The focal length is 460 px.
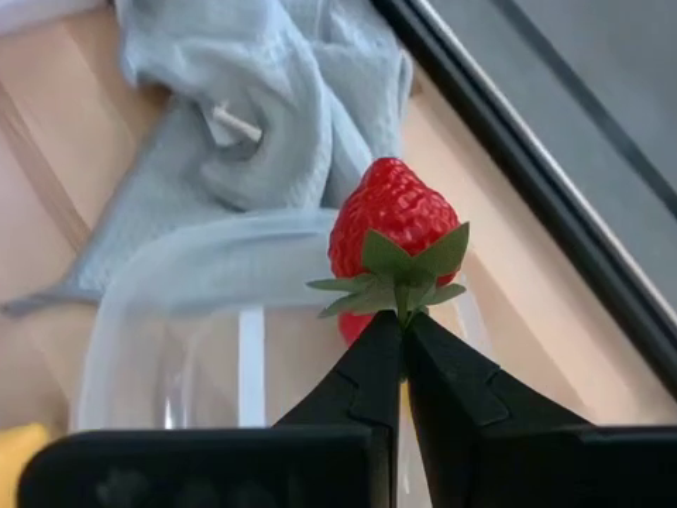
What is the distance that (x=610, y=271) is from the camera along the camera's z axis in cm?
27.7

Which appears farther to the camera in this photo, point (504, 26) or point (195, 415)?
point (504, 26)

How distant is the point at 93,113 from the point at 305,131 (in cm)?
12.6

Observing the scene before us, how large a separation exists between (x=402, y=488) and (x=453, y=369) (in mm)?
201

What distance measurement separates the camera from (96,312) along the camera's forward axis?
9.19 inches

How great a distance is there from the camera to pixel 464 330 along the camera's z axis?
0.849ft

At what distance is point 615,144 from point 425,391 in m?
1.683

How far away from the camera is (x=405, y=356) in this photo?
0.297 feet

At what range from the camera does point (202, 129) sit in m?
0.264

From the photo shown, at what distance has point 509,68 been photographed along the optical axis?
4.813 ft

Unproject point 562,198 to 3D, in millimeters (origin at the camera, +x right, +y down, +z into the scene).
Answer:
(142, -35, 282)

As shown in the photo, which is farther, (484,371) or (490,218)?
(490,218)

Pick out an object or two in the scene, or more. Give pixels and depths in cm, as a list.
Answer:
- red strawberry (392, 227): 11.0 cm

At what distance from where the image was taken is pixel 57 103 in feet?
0.866

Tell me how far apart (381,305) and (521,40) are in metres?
1.706

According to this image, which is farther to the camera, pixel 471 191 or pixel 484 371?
pixel 471 191

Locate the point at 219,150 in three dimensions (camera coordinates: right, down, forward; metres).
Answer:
(-0.065, -0.057, 0.258)

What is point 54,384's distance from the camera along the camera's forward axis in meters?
0.222
